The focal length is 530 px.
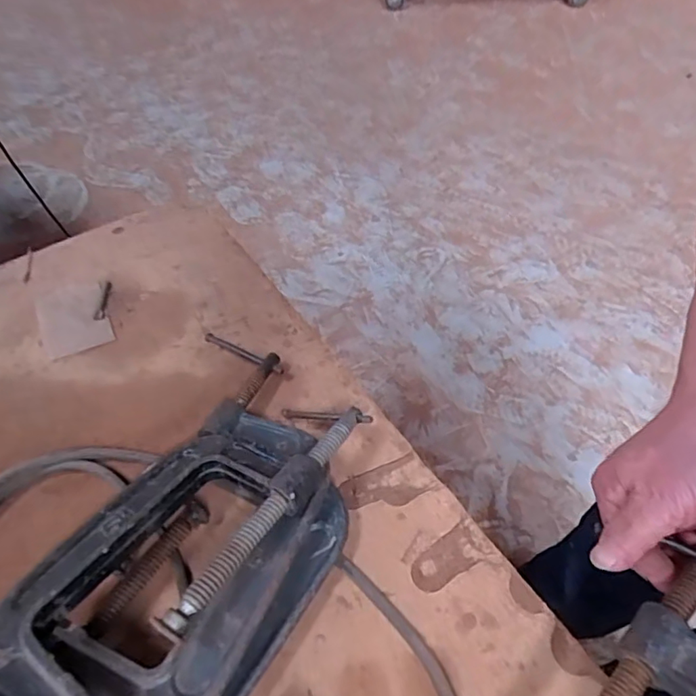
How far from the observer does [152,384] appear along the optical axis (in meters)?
0.459

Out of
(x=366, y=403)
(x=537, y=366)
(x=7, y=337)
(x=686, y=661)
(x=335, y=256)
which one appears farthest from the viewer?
(x=335, y=256)

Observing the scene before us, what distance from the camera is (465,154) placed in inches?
78.84

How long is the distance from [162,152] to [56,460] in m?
1.818

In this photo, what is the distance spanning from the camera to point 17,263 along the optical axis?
55.1 cm

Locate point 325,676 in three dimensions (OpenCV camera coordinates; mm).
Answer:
(-13, 201, 322)

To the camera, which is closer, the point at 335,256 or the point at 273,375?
the point at 273,375

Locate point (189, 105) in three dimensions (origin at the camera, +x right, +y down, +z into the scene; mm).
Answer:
(-657, -1004, 2174)

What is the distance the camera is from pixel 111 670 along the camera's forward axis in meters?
0.285

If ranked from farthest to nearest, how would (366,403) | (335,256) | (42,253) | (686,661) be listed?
(335,256) > (42,253) > (366,403) > (686,661)

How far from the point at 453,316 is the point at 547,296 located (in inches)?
11.58

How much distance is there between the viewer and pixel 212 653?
0.952 ft

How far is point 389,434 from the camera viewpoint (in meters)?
0.428

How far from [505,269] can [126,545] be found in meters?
1.485

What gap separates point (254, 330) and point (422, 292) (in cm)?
111.1

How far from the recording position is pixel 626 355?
1.418 meters

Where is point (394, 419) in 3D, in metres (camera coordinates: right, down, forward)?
(0.114, 0.175, 1.291)

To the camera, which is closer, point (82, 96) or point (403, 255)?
point (403, 255)

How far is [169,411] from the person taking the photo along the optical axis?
1.452 feet

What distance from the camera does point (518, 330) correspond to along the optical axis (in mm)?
1474

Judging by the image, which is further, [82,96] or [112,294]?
[82,96]

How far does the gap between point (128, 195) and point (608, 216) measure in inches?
64.39

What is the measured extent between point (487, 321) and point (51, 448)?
1.257 meters
